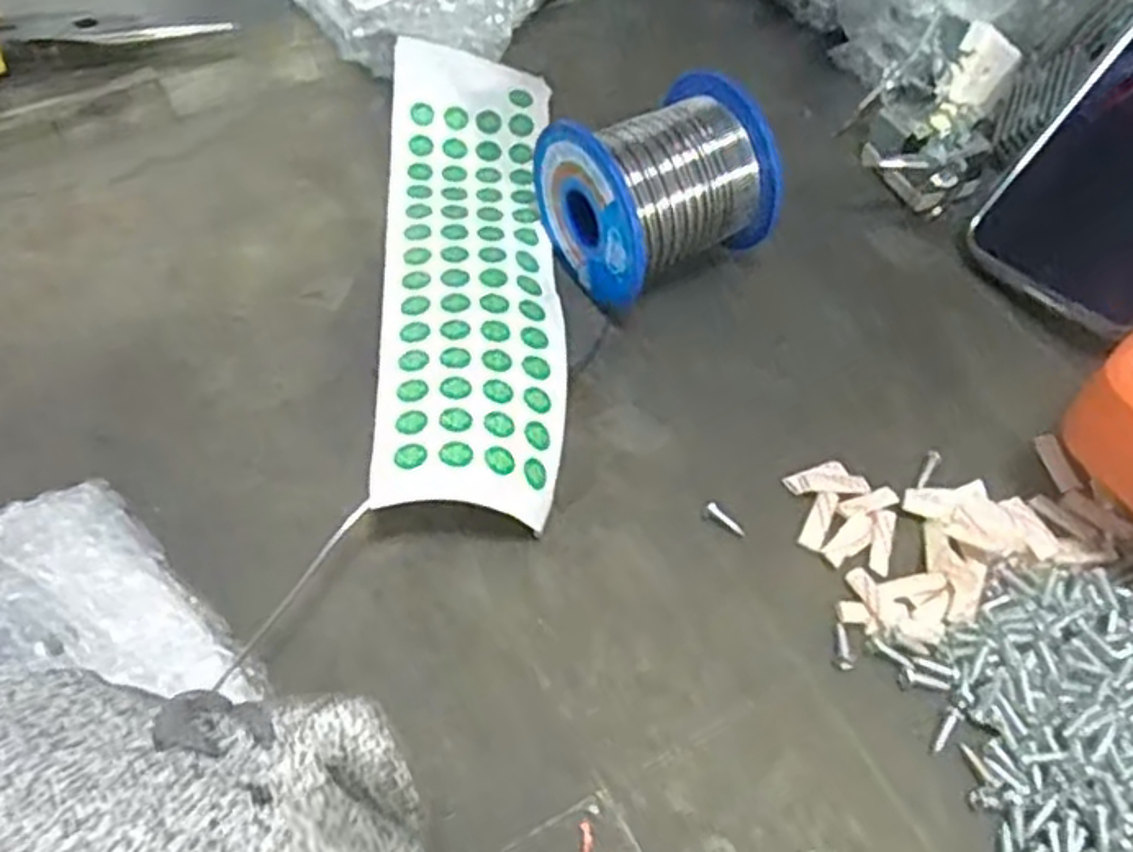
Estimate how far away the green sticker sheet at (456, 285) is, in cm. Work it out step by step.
Edges: (491, 60), (463, 503)
Actual size: about 15.5 cm
Size in the image = sqrt((491 - 463)^2 + (503 - 60)^2) = 444 px
Focal length: about 970 px
Depth = focal length * actual size / size in the image = 970 * 15.5 / 444 = 33.9 cm
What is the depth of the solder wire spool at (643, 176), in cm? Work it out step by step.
Edges: (549, 237), (772, 131)
Actual size: about 8.6 cm
Size in the image = sqrt((772 - 549)^2 + (237 - 131)^2) = 247 px
Depth = focal length * actual size / size in the image = 970 * 8.6 / 247 = 33.8 cm
